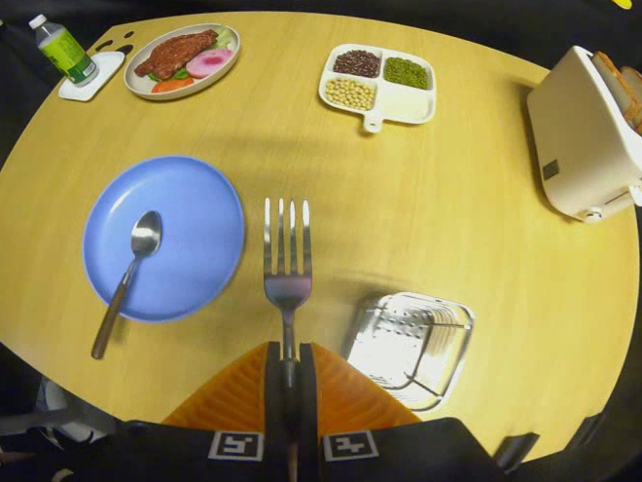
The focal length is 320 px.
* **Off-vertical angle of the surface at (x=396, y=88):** 86 deg
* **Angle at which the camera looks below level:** 73 deg
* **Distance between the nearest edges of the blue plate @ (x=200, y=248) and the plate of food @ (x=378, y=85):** 17.6 cm
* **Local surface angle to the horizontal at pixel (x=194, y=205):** 8 deg
